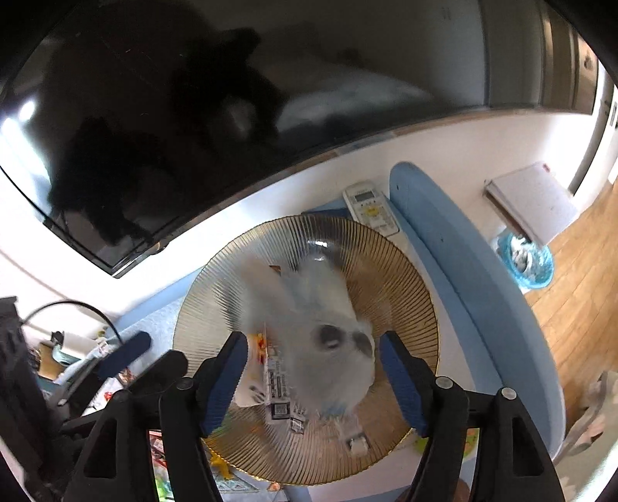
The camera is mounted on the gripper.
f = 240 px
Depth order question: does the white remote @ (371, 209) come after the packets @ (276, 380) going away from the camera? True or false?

True

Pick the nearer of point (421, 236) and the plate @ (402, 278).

The plate @ (402, 278)

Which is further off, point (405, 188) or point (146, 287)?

Point (146, 287)

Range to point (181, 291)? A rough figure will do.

0.35 m

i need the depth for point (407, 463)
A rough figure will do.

0.17 m

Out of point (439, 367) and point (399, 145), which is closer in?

Point (439, 367)

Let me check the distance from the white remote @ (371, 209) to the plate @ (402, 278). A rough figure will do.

0.13 m

